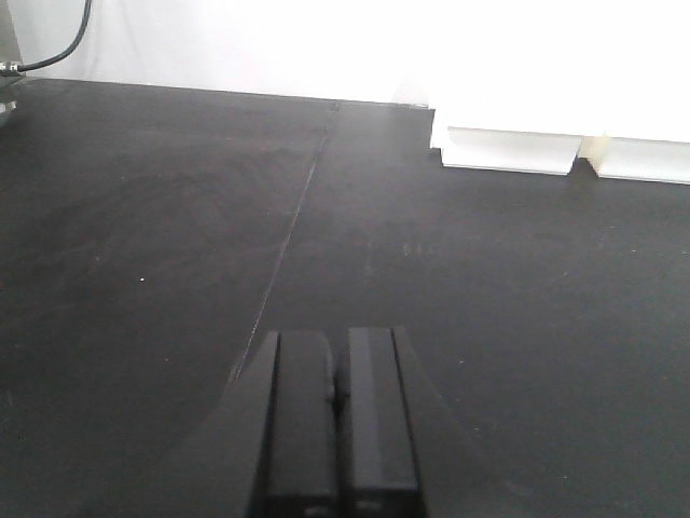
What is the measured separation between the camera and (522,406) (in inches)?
11.82

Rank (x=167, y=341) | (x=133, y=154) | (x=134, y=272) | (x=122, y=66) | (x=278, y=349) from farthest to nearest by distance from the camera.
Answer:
(x=122, y=66), (x=133, y=154), (x=134, y=272), (x=167, y=341), (x=278, y=349)

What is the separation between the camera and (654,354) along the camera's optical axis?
1.113 ft

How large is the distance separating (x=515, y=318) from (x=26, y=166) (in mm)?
483

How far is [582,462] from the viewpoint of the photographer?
0.891 ft

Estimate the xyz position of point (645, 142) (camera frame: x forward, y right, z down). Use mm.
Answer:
(515, 304, -90)

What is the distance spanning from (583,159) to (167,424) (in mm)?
515

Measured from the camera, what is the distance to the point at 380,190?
0.521 metres

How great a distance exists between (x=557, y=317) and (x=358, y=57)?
488 mm

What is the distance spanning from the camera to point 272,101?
736 mm

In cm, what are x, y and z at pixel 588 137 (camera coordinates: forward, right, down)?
(56.3, 27.2, -10.4)

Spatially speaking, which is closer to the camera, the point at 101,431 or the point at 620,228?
the point at 101,431

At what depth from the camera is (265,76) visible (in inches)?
29.85

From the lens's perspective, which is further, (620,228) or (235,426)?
(620,228)

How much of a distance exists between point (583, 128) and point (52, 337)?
1.583 ft

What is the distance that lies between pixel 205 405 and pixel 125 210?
0.783 ft

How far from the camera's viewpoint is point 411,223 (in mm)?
467

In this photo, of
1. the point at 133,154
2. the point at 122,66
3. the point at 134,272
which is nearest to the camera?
the point at 134,272

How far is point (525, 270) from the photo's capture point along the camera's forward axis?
41.2cm

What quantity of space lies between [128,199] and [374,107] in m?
0.374

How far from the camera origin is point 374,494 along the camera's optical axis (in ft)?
0.224

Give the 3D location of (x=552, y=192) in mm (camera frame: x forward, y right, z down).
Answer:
(524, 218, -43)

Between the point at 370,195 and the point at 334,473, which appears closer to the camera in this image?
the point at 334,473
